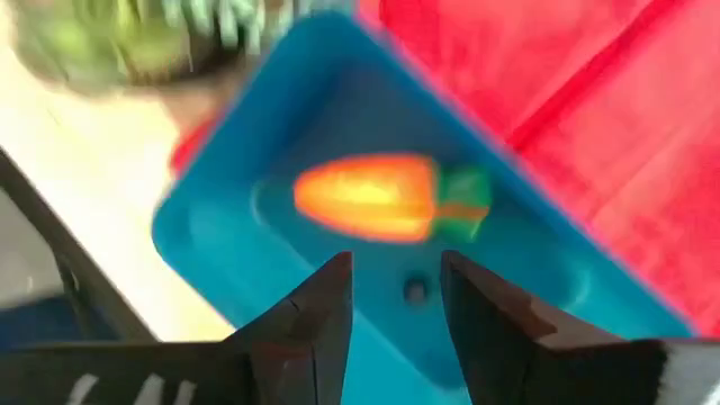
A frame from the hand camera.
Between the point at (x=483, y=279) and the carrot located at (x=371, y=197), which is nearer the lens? point at (x=483, y=279)
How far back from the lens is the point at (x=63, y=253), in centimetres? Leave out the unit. 25
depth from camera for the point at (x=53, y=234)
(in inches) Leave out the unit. 10
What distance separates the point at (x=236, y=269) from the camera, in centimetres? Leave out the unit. 18
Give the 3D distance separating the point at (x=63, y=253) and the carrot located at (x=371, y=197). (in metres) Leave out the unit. 0.23
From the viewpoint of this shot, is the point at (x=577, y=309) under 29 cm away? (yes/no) Yes.
